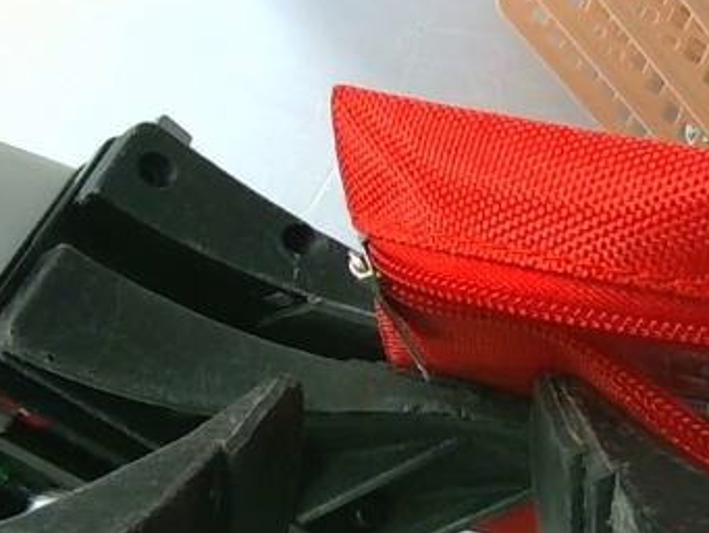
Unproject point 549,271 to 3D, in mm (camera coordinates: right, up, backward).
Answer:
(28, -1, -113)

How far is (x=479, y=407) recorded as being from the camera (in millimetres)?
153

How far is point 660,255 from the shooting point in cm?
10.5

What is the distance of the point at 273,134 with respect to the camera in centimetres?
70.0

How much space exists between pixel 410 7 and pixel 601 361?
0.616 meters

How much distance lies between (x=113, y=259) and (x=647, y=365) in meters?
0.110

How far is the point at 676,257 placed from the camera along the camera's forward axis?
0.342ft

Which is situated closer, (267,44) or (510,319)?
(510,319)

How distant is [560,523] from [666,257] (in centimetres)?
3.8

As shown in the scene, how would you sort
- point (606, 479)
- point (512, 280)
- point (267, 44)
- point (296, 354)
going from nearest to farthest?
point (606, 479), point (512, 280), point (296, 354), point (267, 44)

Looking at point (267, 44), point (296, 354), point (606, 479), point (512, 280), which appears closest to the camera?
point (606, 479)

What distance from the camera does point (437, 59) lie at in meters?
0.705

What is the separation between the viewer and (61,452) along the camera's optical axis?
17.2cm

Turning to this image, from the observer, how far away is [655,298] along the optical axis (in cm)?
10.7

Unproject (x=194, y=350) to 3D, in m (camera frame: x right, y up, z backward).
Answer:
(-0.030, -0.016, -0.160)

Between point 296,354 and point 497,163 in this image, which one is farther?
point 296,354

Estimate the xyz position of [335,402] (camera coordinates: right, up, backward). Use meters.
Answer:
(-0.003, -0.026, -0.156)

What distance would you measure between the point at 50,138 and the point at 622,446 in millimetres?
654

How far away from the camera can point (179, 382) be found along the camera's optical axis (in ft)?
0.512

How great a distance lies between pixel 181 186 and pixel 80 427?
0.052m

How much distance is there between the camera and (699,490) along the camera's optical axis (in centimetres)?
8.4

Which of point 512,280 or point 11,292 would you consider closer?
point 512,280
